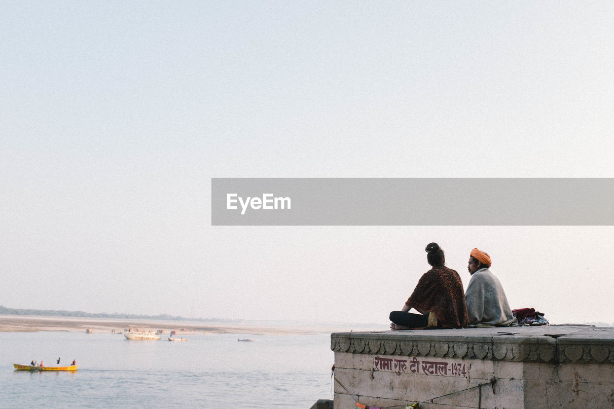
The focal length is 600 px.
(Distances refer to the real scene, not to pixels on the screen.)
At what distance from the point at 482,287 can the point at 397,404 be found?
2299 mm

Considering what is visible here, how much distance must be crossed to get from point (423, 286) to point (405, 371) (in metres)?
1.55

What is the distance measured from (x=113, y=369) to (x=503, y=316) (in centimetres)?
7094

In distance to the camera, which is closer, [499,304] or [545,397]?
[545,397]

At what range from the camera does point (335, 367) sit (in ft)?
22.2

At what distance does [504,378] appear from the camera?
5.15 metres

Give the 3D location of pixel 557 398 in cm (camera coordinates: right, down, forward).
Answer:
(212, 164, 507)

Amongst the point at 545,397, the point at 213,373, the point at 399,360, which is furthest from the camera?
the point at 213,373

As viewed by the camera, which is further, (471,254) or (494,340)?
(471,254)

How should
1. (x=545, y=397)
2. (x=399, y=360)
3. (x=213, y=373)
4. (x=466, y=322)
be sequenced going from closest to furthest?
1. (x=545, y=397)
2. (x=399, y=360)
3. (x=466, y=322)
4. (x=213, y=373)

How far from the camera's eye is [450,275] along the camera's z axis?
7.26 m

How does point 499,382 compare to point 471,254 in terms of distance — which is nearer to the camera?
point 499,382

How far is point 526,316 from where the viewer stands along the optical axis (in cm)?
847

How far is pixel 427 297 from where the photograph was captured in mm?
7279

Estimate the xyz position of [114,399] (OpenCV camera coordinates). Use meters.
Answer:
(-15.21, 15.42, 47.47)

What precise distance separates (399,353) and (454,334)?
22.8 inches

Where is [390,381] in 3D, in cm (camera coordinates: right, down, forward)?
(85, 180, 610)

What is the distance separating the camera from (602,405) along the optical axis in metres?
5.09

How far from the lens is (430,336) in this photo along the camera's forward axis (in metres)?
5.71

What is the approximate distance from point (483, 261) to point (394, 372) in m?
2.54

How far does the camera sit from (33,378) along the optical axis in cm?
5951

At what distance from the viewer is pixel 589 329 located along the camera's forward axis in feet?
22.6

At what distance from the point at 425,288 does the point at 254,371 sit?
6561cm
